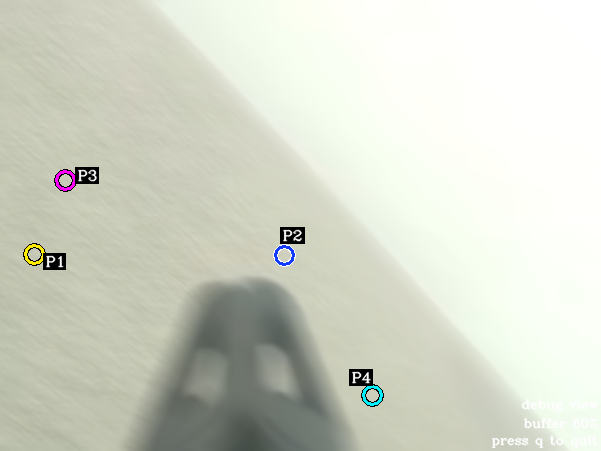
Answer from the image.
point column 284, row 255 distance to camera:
38.0 cm.
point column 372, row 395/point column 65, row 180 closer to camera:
Point column 65, row 180.
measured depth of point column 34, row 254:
24.0 cm.
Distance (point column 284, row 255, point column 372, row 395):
8.7 cm.
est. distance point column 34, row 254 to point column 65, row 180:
4.2 cm.
